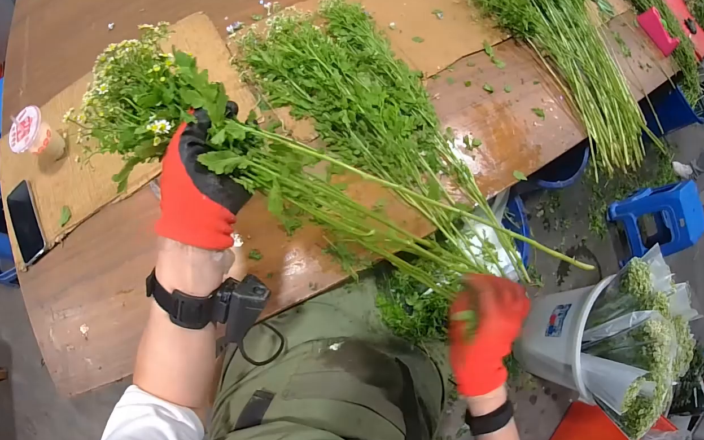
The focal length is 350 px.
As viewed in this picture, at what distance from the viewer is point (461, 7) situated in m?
0.67

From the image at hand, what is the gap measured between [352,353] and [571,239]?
1.49 m

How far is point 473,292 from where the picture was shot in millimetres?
365

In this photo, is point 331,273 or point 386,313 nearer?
point 331,273

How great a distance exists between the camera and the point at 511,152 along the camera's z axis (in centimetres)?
63.0

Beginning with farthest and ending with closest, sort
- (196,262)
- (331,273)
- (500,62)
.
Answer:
(500,62) → (331,273) → (196,262)

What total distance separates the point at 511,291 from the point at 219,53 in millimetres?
620

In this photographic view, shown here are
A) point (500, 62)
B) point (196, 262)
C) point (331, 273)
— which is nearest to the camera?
point (196, 262)

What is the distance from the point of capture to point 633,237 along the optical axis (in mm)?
1381

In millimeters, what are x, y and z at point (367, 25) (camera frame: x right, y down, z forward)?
(32, -362, 573)

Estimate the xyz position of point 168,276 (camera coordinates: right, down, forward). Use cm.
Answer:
(-15.4, 4.9, 26.1)

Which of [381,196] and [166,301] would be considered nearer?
[166,301]

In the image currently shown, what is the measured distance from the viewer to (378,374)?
0.48 metres

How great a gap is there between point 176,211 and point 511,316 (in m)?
0.36

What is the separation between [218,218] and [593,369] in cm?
112.3

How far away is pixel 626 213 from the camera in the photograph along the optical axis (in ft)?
4.49

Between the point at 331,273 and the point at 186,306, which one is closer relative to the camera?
the point at 186,306

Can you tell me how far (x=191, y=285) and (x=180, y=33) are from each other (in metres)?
0.56

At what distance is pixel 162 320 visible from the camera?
0.27m

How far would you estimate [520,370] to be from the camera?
1270mm

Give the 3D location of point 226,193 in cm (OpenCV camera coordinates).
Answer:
(-10.2, -2.1, 27.0)

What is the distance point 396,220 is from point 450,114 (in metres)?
0.24

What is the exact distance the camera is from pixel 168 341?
0.27 m
